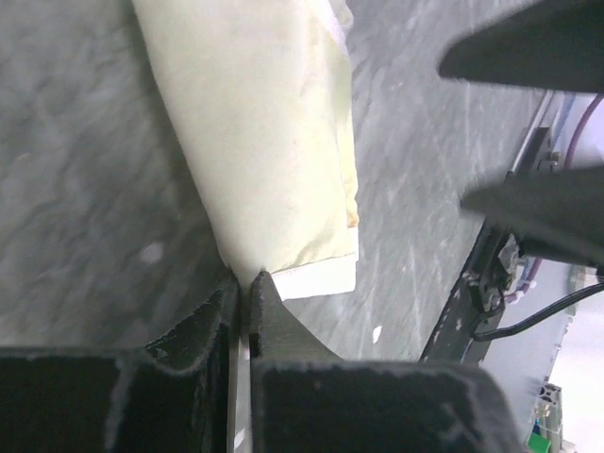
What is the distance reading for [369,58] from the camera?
0.196m

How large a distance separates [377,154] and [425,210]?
0.233 ft

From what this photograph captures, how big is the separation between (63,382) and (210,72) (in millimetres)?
94

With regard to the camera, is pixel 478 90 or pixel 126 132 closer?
pixel 126 132

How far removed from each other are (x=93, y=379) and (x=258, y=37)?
10.5 centimetres

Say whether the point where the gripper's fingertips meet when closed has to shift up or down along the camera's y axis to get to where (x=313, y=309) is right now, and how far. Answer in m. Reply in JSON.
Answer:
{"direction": "down", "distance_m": 0.021}

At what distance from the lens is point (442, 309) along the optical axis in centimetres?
31.6

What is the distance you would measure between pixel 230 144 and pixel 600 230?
0.104m

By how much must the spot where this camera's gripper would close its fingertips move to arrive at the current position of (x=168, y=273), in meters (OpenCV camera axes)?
(-0.024, -0.003, -0.017)

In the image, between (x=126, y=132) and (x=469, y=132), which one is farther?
(x=469, y=132)

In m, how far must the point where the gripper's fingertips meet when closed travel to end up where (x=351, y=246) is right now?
0.043

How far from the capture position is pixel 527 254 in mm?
389

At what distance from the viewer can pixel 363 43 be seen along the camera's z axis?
0.190 meters

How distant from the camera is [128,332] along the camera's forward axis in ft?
0.404

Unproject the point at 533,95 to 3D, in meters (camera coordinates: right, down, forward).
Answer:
(0.216, -0.122, 0.400)

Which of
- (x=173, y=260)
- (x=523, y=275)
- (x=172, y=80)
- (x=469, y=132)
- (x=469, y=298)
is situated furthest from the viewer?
(x=523, y=275)

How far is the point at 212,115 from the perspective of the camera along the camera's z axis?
111 mm

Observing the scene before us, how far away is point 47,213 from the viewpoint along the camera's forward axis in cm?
10.0

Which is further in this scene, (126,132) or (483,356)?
(483,356)

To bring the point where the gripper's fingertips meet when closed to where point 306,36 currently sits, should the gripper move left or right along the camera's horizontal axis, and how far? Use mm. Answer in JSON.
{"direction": "right", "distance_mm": 21}

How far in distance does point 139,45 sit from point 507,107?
324 millimetres

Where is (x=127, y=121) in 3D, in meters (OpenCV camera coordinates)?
(-0.050, -0.030, 0.113)

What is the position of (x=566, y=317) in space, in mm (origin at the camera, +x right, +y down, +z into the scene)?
(484, 168, 789)

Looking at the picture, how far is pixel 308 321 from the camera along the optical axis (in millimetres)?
193

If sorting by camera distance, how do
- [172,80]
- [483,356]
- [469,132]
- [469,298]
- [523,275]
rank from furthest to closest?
1. [523,275]
2. [483,356]
3. [469,298]
4. [469,132]
5. [172,80]

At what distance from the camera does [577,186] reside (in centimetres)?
10.7

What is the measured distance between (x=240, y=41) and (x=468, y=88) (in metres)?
0.223
